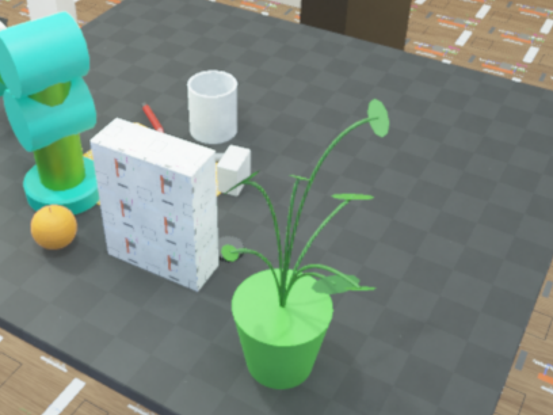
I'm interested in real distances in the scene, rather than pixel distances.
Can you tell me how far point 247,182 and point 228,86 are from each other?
2.031 ft

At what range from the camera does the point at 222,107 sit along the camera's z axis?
1.327m

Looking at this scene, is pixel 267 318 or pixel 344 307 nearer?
pixel 267 318

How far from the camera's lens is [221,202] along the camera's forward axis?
1.250 m

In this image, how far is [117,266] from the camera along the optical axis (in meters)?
1.134

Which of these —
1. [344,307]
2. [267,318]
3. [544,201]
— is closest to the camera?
[267,318]

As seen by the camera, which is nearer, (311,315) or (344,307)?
(311,315)

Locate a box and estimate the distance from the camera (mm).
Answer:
[157, 202], 1021 mm

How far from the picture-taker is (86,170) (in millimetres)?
1246

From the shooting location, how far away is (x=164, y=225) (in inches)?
41.13

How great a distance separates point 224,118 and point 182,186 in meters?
0.390

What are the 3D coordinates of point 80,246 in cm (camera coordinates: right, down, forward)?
(-30.6, 6.1, 116.4)

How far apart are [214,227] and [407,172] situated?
40.6 centimetres

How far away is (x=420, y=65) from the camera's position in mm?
1594

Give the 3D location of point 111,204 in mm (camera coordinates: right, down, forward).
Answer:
(-237, -5, 1072)

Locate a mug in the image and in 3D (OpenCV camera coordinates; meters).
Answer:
[213,111], at (-0.112, -0.169, 1.326)

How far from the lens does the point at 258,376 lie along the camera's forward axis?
97.5cm

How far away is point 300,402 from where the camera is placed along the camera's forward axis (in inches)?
38.14

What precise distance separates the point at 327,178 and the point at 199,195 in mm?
360

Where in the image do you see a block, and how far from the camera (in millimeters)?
[232,170], 1226 millimeters
